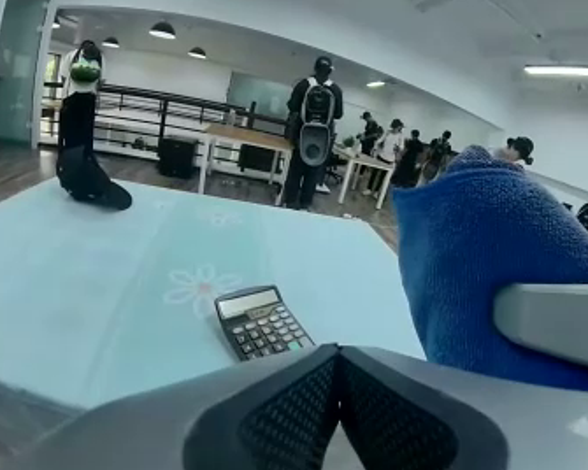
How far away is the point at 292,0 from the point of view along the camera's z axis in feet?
9.500

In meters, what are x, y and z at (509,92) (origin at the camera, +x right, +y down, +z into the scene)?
(4.144, -2.813, 3.681)

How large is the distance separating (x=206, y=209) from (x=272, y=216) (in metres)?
0.216

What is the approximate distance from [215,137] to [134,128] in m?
2.197

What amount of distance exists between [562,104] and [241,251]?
18.451 ft

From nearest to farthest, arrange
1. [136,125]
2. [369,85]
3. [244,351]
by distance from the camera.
1. [244,351]
2. [136,125]
3. [369,85]

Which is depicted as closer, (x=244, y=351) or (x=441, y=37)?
(x=244, y=351)

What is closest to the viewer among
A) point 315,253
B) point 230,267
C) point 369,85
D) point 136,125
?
point 230,267

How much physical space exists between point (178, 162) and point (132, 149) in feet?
3.594

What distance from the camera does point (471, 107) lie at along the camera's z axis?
12.348ft

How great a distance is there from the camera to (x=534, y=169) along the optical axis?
3456 millimetres

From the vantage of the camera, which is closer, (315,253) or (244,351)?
(244,351)

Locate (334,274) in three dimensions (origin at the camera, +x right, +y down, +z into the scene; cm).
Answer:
(9.6, 9.7, 63.3)

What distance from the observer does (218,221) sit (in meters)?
0.762

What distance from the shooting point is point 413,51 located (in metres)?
3.331

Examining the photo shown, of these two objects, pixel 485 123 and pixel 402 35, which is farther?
pixel 485 123

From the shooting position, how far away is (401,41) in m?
3.248

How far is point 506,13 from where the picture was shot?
5.785ft

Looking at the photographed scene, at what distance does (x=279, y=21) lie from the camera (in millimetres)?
3028

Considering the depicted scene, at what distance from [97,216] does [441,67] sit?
4901 millimetres

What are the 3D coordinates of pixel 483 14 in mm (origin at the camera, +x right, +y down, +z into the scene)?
(2628, -3219, 2468)

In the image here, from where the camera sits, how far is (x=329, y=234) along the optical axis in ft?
2.803

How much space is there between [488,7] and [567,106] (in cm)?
227.9
